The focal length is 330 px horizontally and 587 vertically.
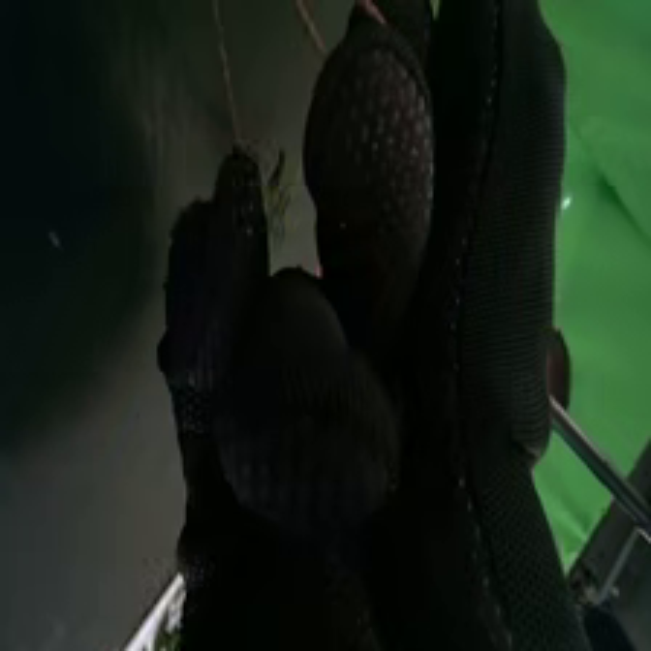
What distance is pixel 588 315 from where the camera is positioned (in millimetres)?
1198

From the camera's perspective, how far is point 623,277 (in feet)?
3.845

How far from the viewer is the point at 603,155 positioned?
3.744ft

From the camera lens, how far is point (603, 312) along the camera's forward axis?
1.188 m

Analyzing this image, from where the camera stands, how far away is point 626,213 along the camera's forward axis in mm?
1158

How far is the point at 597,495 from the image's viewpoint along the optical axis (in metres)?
1.121

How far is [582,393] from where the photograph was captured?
1.189 metres

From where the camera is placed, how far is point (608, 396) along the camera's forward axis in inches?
46.30

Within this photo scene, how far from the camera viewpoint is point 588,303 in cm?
119.7
